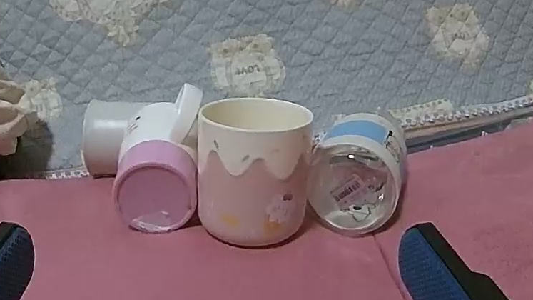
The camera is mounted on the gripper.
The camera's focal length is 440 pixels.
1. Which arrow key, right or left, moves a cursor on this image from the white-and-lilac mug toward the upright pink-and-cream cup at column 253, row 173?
right
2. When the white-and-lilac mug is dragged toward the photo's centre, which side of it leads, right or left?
right
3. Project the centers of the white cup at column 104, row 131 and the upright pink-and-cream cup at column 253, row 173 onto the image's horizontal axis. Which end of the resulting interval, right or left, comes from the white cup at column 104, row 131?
left
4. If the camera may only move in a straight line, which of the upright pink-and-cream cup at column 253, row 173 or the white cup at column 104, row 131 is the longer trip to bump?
the white cup
